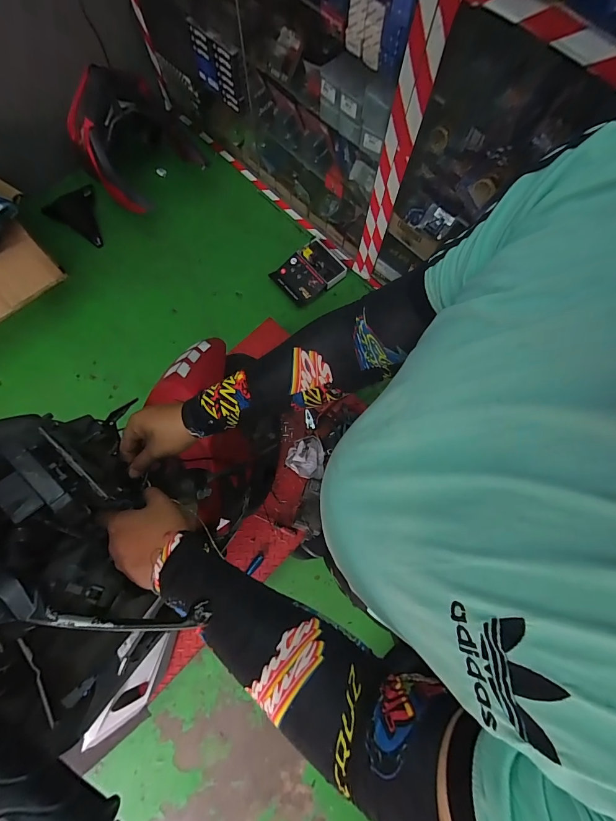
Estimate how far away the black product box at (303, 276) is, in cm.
160.0
